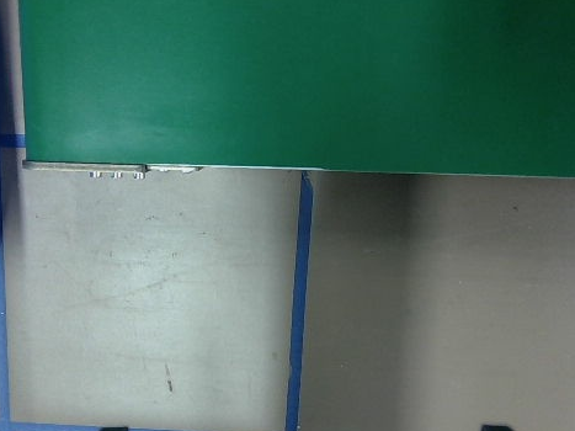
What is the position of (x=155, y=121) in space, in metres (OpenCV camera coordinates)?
(-0.083, -0.059, 0.359)

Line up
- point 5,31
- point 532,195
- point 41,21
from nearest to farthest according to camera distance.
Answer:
1. point 41,21
2. point 5,31
3. point 532,195

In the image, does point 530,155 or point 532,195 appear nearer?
point 530,155

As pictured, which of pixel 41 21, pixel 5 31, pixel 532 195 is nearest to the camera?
pixel 41 21

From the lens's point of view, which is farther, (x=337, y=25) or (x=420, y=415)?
(x=420, y=415)

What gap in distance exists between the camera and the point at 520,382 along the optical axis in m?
0.472

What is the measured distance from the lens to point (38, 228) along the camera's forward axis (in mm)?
440

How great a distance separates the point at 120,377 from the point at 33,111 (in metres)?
0.227

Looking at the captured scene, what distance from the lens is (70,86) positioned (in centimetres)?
35.5

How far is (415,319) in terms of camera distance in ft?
1.511

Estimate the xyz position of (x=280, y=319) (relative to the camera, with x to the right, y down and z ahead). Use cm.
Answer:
(-0.6, 8.4, 45.8)

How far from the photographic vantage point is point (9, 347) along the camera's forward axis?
17.94 inches

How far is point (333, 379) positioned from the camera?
1.533ft

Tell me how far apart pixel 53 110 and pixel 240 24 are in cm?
12.9

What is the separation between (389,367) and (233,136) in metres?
0.235

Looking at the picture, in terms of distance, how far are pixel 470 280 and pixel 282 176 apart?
170 mm

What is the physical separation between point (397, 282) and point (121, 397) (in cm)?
24.5

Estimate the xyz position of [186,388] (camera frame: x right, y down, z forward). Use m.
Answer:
(-0.083, 0.143, 0.465)

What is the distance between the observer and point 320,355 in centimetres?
46.3

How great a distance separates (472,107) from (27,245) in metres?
0.342

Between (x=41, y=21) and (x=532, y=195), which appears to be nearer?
(x=41, y=21)

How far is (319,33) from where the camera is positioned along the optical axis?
1.162 feet

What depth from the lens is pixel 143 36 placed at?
0.351m
